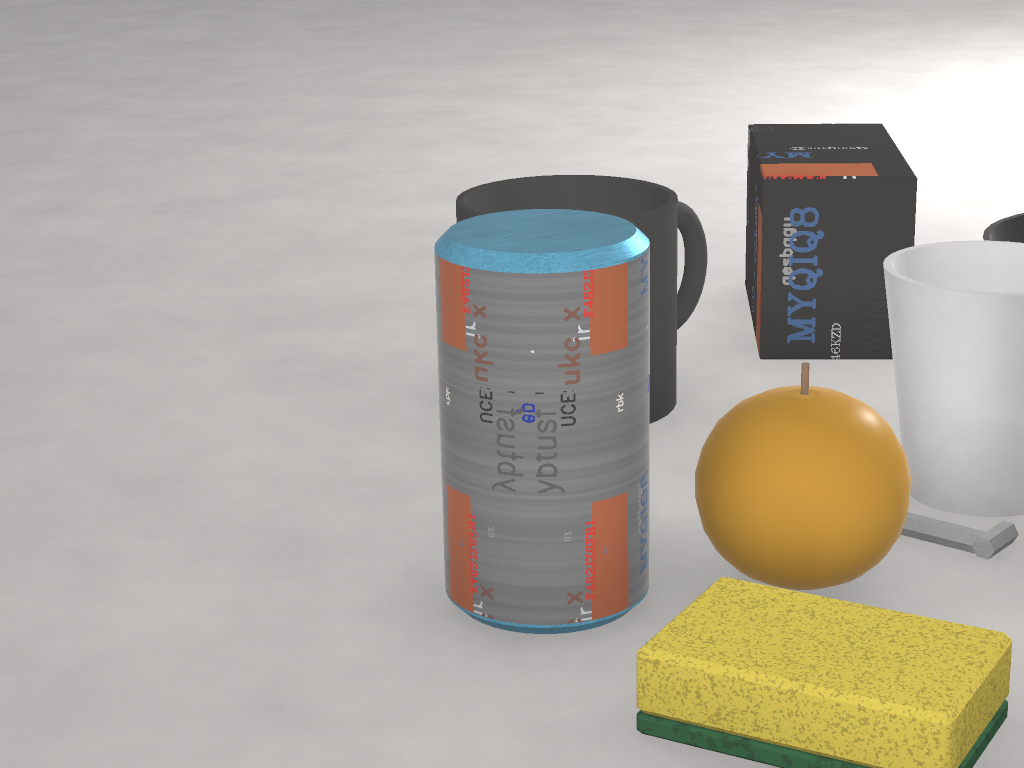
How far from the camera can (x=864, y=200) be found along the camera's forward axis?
2.791 ft

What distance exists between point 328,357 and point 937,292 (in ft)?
1.056

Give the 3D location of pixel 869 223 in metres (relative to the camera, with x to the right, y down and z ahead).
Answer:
(0.156, -0.070, 0.854)

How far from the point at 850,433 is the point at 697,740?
0.123m

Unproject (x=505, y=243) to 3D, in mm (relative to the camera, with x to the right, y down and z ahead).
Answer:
(-2, -42, 583)

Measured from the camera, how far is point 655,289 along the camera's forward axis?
78.1 centimetres

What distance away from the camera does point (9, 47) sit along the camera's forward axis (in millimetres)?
1873

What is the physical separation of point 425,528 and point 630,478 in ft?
0.380

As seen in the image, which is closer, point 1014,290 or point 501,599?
point 501,599

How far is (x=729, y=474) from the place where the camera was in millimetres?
614

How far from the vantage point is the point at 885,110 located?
146.3 centimetres

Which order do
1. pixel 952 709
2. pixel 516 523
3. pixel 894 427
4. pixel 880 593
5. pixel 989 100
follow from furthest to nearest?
pixel 989 100 → pixel 894 427 → pixel 880 593 → pixel 516 523 → pixel 952 709

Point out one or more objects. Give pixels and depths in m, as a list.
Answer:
- can (544, 417): 0.583 m
- box (824, 238): 0.857 m

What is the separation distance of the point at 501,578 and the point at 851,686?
12.9 cm

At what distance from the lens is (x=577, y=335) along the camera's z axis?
57.6 cm

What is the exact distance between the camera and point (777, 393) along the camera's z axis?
630 mm

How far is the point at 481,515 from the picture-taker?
60.0cm

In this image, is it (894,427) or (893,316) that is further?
(894,427)
